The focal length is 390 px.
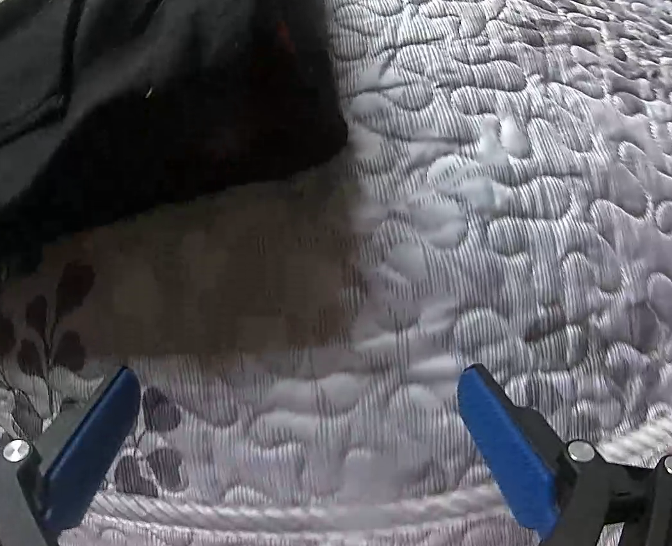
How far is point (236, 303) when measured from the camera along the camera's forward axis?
155 millimetres

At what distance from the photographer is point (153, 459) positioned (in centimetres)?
14.4

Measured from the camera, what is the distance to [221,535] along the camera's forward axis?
0.136 m

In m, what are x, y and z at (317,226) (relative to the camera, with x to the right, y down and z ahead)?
(-0.007, -0.019, 0.158)

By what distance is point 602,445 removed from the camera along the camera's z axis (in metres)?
0.138

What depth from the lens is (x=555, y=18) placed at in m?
0.169

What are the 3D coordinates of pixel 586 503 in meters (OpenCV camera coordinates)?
(0.048, 0.043, 0.053)

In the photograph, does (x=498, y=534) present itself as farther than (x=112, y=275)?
No

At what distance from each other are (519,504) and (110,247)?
7.34 inches

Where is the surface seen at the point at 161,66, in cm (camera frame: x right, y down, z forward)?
(-5.7, -7.0, 10.9)

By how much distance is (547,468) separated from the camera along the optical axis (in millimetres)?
67

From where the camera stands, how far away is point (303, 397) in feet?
0.486

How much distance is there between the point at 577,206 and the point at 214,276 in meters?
0.162

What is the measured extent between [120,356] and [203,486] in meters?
0.069

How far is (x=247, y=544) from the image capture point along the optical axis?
13.5 cm

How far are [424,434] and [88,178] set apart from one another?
165 mm

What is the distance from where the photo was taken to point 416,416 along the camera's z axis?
14.5cm

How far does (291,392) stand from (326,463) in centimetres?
3.3

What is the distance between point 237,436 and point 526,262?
0.138 metres
